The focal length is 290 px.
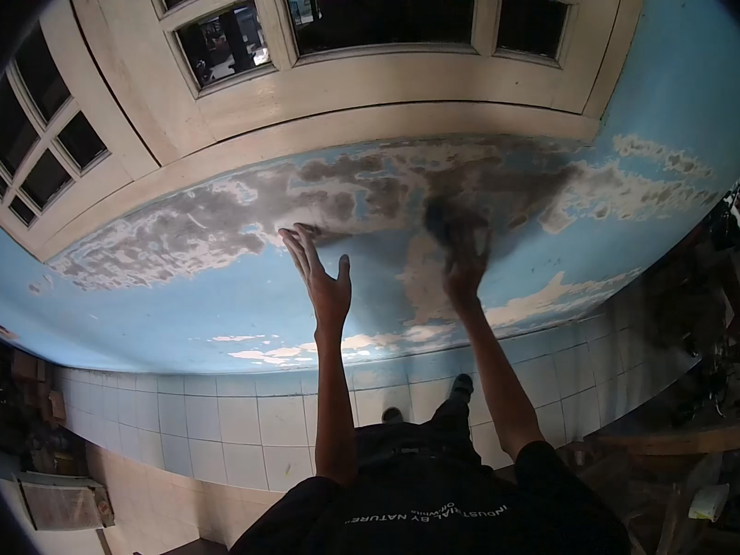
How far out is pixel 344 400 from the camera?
1.381 ft

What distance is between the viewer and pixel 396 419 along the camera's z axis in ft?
4.441

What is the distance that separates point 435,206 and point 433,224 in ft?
0.102

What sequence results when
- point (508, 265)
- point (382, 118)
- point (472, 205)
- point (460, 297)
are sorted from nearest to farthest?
1. point (382, 118)
2. point (472, 205)
3. point (460, 297)
4. point (508, 265)

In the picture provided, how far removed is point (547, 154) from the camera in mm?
322

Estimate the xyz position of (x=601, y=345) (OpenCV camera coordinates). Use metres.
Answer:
(1.523, 0.442, 1.380)

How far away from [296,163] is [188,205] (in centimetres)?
17.7

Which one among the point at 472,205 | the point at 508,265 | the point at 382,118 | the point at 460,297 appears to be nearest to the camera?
the point at 382,118

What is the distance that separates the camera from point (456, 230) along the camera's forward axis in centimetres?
44.6

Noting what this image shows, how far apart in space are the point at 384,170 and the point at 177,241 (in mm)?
371

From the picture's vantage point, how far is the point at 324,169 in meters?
0.336

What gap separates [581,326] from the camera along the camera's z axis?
1.512 meters

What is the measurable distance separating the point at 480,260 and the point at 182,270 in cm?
58.7

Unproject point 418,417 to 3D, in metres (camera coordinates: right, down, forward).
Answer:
(0.260, 0.768, 1.409)

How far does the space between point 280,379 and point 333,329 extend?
1.351 metres

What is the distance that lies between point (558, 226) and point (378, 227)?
0.380 m

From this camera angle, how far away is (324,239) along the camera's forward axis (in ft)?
1.604

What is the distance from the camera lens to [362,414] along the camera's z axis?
4.658 ft

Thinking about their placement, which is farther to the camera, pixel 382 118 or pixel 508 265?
pixel 508 265

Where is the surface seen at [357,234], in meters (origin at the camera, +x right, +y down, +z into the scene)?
(-0.021, -0.073, 0.476)

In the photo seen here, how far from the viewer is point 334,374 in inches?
16.72
